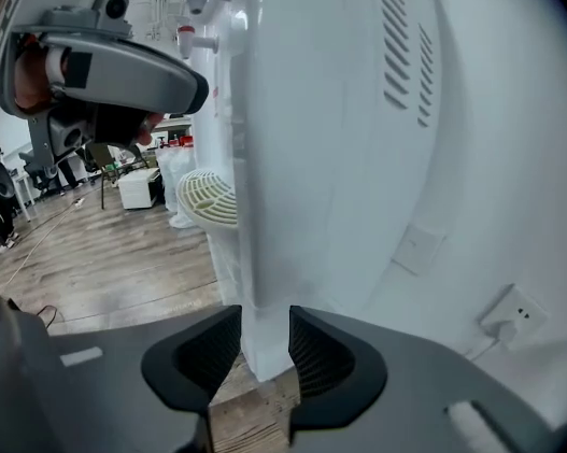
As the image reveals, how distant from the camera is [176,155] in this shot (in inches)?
31.04

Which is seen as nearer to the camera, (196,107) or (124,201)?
(196,107)

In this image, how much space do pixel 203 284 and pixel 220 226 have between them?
56.8 centimetres

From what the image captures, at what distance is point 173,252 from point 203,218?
0.761 m

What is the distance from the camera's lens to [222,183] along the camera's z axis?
0.190m

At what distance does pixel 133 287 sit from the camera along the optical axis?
478 mm

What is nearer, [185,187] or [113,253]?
[185,187]

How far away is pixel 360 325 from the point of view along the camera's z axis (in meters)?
0.073

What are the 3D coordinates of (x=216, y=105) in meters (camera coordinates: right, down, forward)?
(-0.087, -0.168, 0.183)

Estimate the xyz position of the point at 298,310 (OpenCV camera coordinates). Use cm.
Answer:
(1.1, 5.4, 9.9)

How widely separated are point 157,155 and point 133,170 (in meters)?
0.535

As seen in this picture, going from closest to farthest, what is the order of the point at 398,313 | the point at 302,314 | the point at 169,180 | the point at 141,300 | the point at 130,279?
the point at 302,314, the point at 398,313, the point at 141,300, the point at 130,279, the point at 169,180

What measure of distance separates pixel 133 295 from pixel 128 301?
34mm

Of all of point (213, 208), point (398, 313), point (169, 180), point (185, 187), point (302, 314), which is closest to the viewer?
point (302, 314)

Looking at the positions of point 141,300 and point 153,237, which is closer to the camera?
point 141,300

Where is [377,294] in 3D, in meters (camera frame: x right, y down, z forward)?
(0.205, 0.144, 0.320)

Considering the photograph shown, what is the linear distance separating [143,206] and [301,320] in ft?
4.939

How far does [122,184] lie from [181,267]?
0.986 m

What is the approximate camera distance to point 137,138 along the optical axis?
9.0cm

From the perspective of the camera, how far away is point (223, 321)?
0.083 m

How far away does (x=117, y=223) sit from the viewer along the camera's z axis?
859 millimetres

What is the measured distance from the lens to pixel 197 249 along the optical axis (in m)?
0.737

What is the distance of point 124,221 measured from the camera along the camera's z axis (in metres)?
0.889
